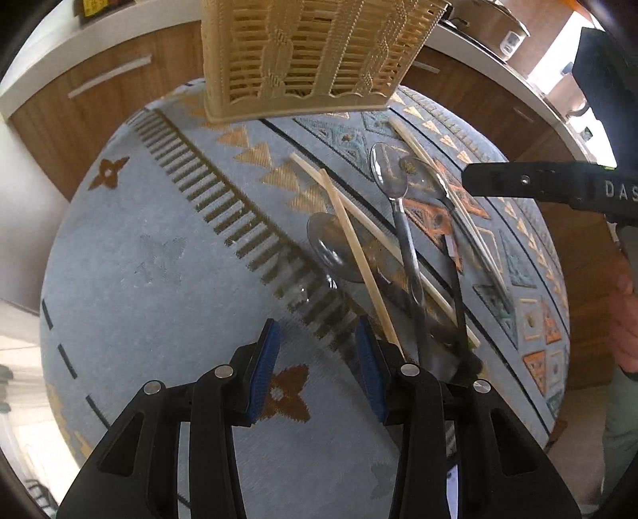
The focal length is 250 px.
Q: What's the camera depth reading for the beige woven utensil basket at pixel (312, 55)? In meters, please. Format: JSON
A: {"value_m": 0.129}
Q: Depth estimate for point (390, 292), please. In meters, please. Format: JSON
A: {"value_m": 0.149}
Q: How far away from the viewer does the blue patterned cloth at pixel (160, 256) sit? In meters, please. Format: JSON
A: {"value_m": 0.124}
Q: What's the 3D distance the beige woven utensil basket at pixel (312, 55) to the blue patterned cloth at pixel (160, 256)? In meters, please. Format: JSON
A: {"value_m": 0.171}
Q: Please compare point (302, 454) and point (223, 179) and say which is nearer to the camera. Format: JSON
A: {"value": "point (302, 454)"}
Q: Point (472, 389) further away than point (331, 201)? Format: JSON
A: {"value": false}
